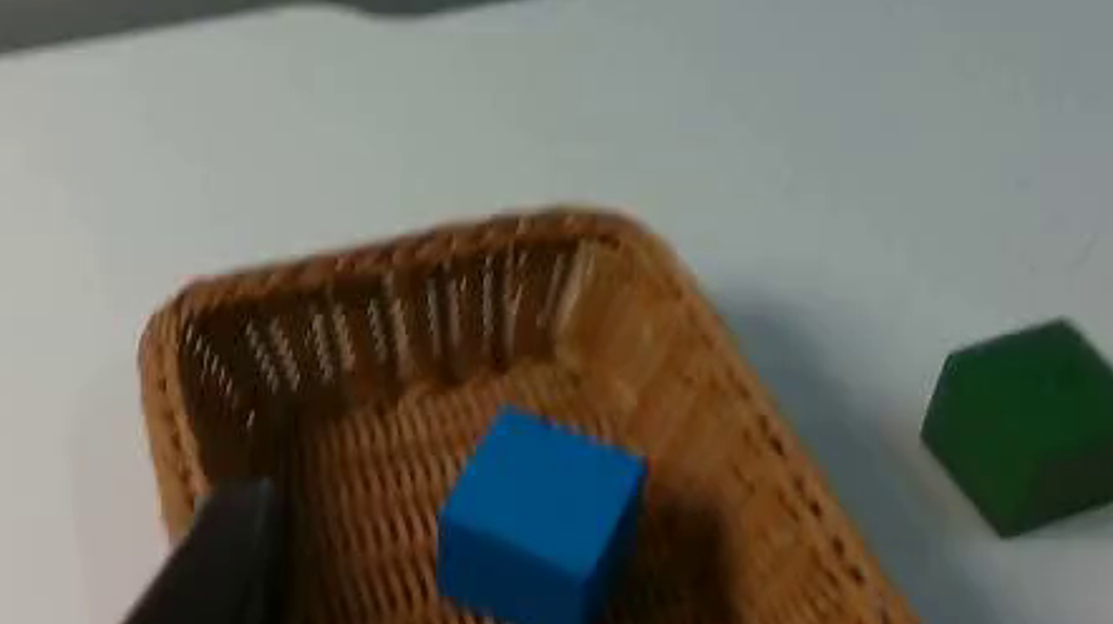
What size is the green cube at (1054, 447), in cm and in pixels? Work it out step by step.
Physical size ≈ 7.0 cm
Endpoints: (973, 346), (1101, 505)
Apparent size = √((1101 − 973)² + (505 − 346)²) = 204 px
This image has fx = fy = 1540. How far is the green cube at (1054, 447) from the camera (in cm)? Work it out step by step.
Distance from the camera = focal length × physical size / apparent size = 1540 × 7.0 / 204 = 52.8 cm
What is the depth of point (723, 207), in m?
0.674
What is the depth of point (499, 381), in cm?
59.5
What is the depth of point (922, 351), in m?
0.608
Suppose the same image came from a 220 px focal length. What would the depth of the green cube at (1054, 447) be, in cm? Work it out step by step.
Distance from the camera = focal length × physical size / apparent size = 220 × 7.0 / 204 = 7.5 cm
